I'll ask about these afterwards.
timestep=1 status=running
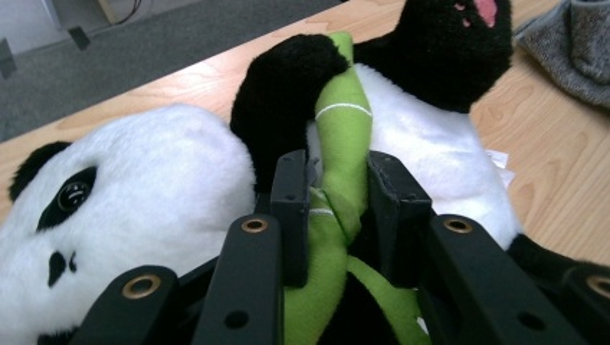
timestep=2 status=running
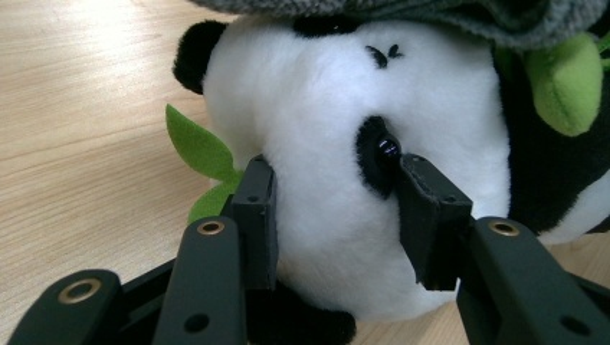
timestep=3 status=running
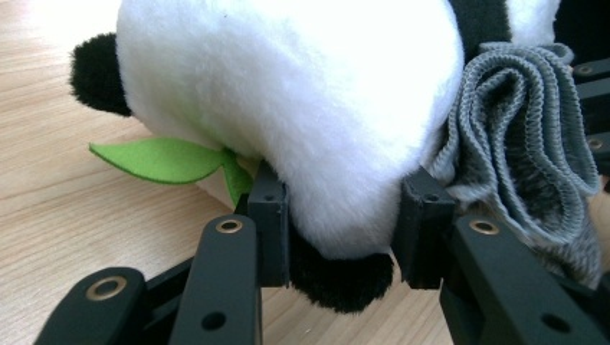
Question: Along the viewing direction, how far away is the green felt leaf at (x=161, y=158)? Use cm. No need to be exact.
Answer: around 10 centimetres

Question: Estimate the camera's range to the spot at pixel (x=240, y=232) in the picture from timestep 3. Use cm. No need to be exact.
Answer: around 7 centimetres

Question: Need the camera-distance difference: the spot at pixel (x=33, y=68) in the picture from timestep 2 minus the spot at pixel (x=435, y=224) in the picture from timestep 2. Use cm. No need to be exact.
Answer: around 10 centimetres

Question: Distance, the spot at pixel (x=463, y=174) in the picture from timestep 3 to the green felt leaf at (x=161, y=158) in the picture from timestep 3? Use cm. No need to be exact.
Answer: around 10 centimetres

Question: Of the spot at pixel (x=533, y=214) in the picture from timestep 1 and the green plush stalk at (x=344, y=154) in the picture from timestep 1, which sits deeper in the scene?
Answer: the spot at pixel (x=533, y=214) in the picture from timestep 1

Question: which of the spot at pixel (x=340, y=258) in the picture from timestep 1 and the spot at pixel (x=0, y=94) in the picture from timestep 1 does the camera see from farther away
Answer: the spot at pixel (x=0, y=94) in the picture from timestep 1

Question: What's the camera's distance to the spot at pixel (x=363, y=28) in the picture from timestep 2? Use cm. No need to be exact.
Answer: around 10 centimetres

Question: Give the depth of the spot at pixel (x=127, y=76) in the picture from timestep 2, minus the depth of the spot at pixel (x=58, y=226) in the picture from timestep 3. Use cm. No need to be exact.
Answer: 6 centimetres

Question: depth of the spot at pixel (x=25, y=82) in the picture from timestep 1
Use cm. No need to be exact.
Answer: around 107 centimetres

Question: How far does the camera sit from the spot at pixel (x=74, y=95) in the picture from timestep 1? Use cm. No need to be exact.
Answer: around 106 centimetres

